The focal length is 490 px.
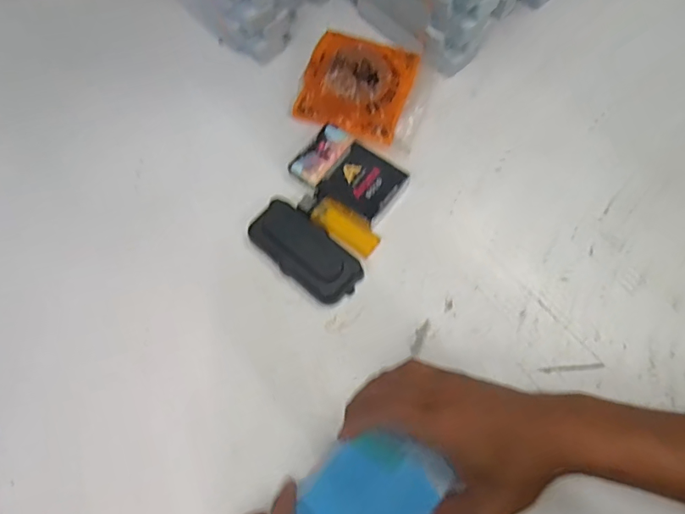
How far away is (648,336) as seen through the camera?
40.9 centimetres

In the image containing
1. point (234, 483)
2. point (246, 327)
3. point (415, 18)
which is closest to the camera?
point (234, 483)

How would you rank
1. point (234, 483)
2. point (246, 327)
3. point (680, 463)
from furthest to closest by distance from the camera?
point (246, 327), point (234, 483), point (680, 463)

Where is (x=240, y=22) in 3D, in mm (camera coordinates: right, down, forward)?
(-97, -223, 471)

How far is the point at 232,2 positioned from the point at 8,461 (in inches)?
17.04

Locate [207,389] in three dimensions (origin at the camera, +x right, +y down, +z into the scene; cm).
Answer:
(-11.2, 11.1, 41.1)

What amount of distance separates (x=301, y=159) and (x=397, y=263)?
0.434 ft

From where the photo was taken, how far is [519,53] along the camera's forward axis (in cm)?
50.8

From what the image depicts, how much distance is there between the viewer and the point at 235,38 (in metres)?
0.497

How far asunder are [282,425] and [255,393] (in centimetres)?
3.5

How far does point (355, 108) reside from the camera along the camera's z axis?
47.1 cm

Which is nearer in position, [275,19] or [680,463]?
[680,463]

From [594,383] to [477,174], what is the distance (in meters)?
0.206

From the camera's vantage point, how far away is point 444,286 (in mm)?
430

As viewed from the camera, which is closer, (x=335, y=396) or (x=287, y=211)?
(x=335, y=396)

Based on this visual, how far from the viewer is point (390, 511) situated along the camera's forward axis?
322 millimetres

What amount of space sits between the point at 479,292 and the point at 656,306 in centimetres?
14.8

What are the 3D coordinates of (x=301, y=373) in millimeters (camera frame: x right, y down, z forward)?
(-34, 96, 410)

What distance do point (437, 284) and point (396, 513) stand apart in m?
0.186

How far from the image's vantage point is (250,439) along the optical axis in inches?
15.59

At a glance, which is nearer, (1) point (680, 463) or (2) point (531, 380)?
(1) point (680, 463)

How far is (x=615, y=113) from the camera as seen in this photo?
18.88 inches

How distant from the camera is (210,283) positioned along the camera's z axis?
0.438m
